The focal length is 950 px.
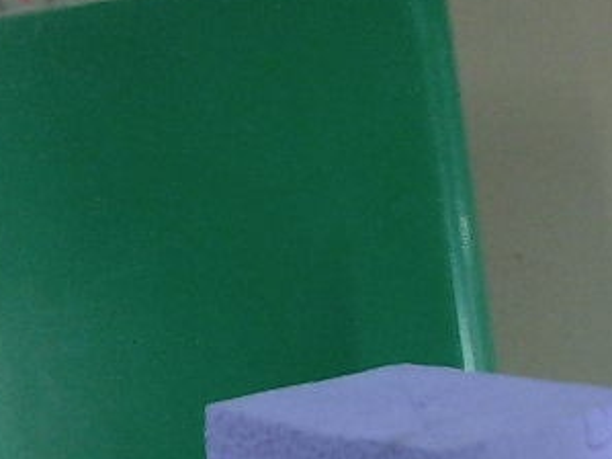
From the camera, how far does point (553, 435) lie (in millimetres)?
152

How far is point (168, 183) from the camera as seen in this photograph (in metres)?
0.27

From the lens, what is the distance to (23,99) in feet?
0.90

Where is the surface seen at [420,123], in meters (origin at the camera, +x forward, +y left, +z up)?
(0.264, -0.032, 0.029)

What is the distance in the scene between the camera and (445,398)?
0.17 meters

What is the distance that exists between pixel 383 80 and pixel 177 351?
95 millimetres

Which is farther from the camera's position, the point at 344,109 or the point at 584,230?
the point at 584,230

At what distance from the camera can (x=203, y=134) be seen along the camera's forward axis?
268 millimetres

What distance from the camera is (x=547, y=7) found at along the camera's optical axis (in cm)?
31.9

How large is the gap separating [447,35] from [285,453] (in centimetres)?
14.9

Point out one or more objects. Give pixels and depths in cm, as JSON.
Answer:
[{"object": "conveyor", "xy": [76, 281], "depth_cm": 27.1}]

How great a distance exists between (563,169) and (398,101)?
83 millimetres

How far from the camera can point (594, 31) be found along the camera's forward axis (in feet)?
1.04

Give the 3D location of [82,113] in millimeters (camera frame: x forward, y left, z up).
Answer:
(271, 62, 32)

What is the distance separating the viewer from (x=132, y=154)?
10.63 inches

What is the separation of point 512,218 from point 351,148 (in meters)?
0.08

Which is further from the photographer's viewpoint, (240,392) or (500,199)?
(500,199)
